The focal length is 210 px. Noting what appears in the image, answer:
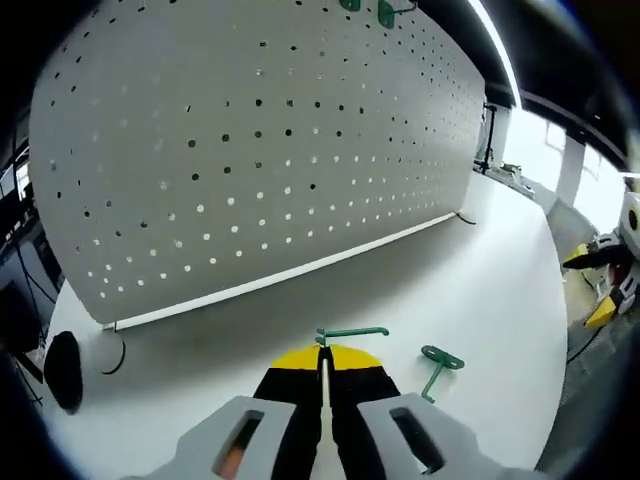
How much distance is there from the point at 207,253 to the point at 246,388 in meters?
0.118

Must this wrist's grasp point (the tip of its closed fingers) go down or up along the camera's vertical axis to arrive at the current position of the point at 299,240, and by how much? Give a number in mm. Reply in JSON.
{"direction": "up", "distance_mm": 56}

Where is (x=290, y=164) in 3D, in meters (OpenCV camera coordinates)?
(-0.027, -0.070, 0.170)

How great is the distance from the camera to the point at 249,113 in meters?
0.128

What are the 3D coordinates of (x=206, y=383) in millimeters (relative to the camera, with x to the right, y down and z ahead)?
(-92, 110, 124)

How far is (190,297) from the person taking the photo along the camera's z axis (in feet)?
0.580

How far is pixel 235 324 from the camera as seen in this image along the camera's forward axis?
0.178 m

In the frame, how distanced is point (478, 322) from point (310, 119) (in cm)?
27.7

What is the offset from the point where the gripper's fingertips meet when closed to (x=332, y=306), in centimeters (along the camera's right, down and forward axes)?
(1.3, 1.0, 8.3)

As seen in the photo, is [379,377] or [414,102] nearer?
[379,377]

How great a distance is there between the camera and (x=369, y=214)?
0.855ft

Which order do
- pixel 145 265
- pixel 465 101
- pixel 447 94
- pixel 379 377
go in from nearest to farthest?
pixel 379 377, pixel 145 265, pixel 447 94, pixel 465 101

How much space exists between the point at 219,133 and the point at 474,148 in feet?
1.672

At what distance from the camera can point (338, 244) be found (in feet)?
0.843

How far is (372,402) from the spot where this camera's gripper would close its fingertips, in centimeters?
7.3

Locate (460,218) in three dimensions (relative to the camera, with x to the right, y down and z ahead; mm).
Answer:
(337, -67, 433)

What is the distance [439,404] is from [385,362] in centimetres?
6.5

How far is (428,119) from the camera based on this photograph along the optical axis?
0.231m

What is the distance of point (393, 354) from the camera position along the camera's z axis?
0.162m

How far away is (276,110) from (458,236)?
1.255 ft

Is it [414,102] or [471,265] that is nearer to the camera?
[414,102]

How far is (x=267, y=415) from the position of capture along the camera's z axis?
49mm

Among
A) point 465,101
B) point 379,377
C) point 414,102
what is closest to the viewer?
point 379,377

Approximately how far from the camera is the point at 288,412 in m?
0.051

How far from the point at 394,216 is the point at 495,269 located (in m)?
0.210

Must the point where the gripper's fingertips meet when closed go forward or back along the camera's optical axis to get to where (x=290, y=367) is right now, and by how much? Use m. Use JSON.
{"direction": "back", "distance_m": 0.043}

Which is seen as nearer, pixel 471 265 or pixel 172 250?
pixel 172 250
